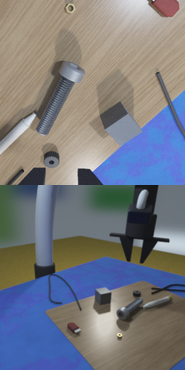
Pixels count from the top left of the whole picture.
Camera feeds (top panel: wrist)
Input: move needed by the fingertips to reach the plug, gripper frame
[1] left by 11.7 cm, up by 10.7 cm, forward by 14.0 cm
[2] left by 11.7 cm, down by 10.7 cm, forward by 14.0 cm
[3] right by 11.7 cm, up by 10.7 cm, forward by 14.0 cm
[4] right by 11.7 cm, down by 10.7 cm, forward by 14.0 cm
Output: [3]
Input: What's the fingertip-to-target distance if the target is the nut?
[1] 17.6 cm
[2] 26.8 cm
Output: [1]
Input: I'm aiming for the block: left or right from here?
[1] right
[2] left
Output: [1]
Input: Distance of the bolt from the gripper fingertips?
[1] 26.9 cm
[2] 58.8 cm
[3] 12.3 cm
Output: [3]
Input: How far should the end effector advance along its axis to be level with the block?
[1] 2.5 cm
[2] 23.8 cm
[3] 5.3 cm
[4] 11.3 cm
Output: [4]
